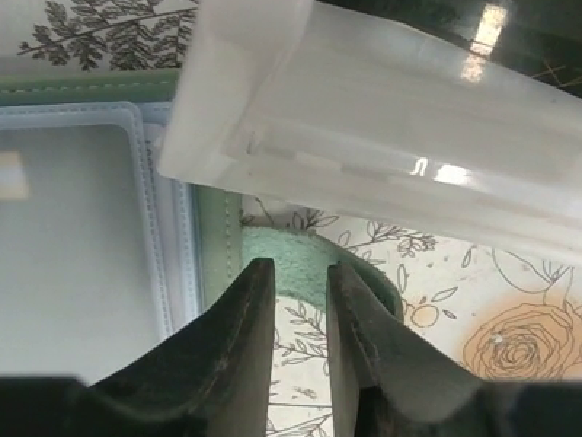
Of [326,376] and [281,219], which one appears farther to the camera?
[326,376]

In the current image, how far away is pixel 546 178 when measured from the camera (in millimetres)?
118

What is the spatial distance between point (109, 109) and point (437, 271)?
98 mm

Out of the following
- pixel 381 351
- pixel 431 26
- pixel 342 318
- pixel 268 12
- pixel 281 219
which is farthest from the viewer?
pixel 281 219

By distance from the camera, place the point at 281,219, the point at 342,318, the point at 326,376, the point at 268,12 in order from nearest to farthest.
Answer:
the point at 268,12, the point at 342,318, the point at 281,219, the point at 326,376

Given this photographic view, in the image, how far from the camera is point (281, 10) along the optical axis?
61mm

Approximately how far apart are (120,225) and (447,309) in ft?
0.315

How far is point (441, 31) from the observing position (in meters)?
0.139

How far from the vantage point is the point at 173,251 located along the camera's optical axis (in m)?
0.156

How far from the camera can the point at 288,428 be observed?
0.657ft

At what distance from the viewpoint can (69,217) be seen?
149mm

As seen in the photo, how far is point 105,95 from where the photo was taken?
13.9cm

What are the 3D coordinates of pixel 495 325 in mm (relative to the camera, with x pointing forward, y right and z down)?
(190, 62, 32)

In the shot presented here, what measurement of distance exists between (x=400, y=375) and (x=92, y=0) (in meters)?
0.100

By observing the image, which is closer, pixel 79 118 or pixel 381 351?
pixel 381 351

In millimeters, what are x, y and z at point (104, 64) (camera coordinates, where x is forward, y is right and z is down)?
(138, -41, -34)

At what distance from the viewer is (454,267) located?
178 millimetres

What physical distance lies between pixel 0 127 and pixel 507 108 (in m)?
0.118

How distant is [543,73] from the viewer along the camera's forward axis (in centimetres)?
14.6

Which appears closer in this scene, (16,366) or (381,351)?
(381,351)

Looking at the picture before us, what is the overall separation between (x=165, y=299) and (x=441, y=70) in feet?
0.291

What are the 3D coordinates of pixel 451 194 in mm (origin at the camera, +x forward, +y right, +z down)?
(118, 30, -5)
